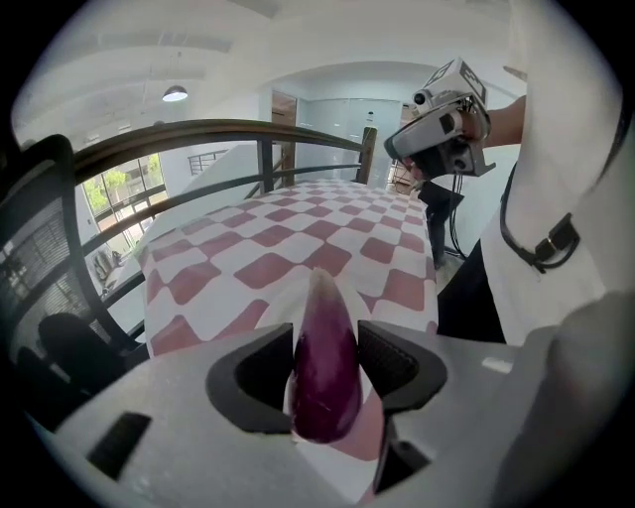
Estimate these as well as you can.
(1) Where in the image can you see the dark purple eggplant? If it isn't there, say "skip".
Solution: (324, 367)
(2) Let me know the depth of the spot at pixel (339, 214). In metres, please. Digits only.
Solution: 0.442
(3) Identify the one closer to the camera: the spot at pixel (356, 284) or the spot at pixel (363, 224).
Solution: spot at pixel (356, 284)
